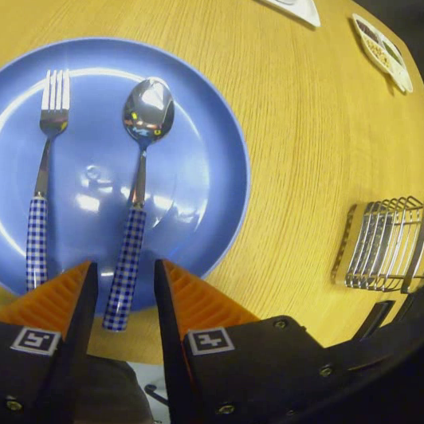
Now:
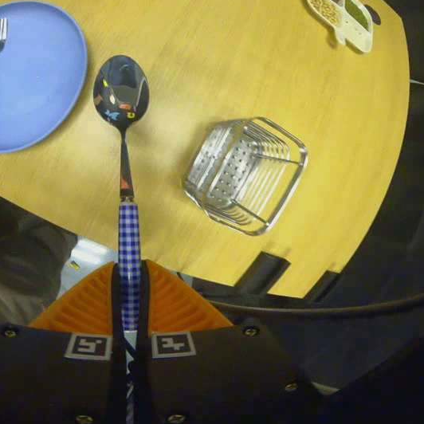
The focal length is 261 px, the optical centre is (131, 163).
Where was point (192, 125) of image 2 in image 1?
[337, 214]
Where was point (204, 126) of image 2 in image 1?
[345, 211]
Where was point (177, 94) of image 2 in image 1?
[317, 185]
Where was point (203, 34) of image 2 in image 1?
[321, 101]
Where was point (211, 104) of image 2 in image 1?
[346, 185]
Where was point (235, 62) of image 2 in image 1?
[351, 131]
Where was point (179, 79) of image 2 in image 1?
[321, 161]
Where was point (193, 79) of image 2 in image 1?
[330, 158]
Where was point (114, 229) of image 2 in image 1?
hidden
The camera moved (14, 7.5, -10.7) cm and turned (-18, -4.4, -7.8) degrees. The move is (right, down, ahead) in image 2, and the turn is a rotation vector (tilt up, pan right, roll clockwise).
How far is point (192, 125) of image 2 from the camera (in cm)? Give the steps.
In image 1: (337, 214)
Lens distortion: too large to triangulate
Depth by eye ≈ 29.2 cm
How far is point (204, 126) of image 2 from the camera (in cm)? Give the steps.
In image 1: (345, 211)
Lens distortion: too large to triangulate
Depth by eye ≈ 29.2 cm
